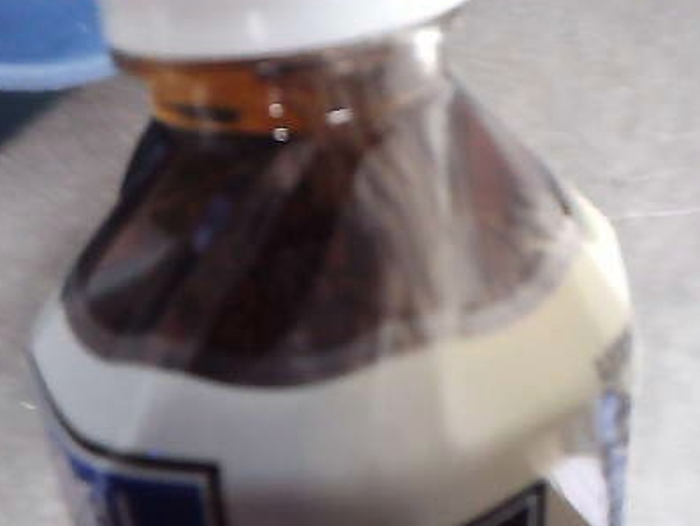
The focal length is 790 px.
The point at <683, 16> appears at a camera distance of 0.433 m.
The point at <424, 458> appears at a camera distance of 0.061 m.
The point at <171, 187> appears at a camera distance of 0.072 m.
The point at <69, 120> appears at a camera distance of 0.225 m.
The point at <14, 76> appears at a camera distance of 0.109 m.
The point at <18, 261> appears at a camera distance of 0.219 m.
